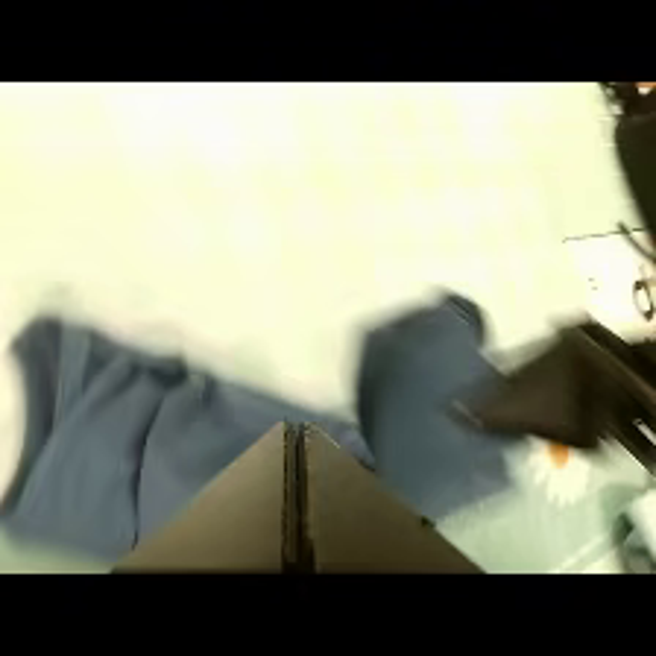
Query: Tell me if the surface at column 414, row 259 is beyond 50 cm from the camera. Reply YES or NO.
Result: YES
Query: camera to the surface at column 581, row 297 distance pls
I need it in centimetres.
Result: It's 89.9 cm away.
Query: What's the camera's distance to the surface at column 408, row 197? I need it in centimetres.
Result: Approximately 74.5 cm.
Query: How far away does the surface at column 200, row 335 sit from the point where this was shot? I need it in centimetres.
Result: Approximately 54.9 cm.
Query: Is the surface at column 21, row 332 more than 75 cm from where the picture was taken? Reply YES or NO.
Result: NO
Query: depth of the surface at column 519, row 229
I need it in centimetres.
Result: Roughly 85.5 cm from the viewpoint.
